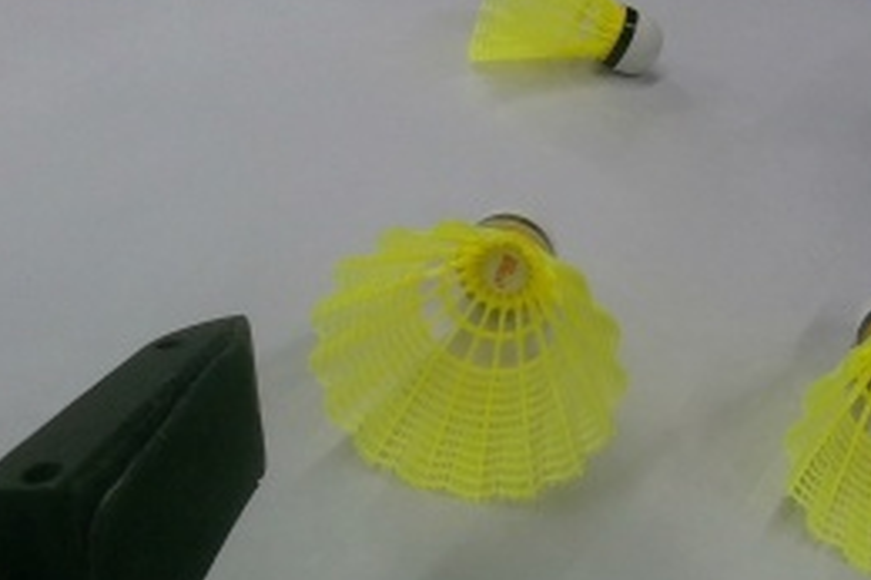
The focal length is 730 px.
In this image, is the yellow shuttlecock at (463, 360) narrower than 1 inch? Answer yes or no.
No.
